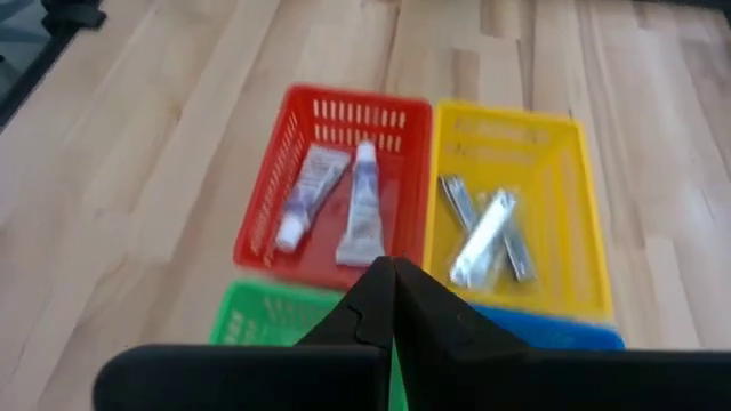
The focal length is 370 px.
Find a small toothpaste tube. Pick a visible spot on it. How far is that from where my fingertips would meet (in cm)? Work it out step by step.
Where the fingertips would meet: at (399, 271), depth ~ 10.9 cm
Small toothpaste tube: at (326, 160), depth ~ 31.1 cm
Forward = object depth - fingertip depth = 31.1 - 10.9 = 20.2 cm
Right of the fingertips ~ -4.2 cm
Down from the fingertips ~ -5.9 cm
Total distance = sqrt(forward**2 + right**2 + down**2) = sqrt(20.2**2 + (-4.2)**2 + (-5.9)**2) = 21.5 cm
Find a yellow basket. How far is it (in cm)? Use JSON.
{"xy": [514, 150], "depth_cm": 30.6}
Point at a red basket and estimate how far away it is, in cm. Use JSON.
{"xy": [334, 119], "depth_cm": 30.5}
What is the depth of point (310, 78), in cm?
36.9
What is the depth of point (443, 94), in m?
0.37
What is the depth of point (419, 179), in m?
0.26
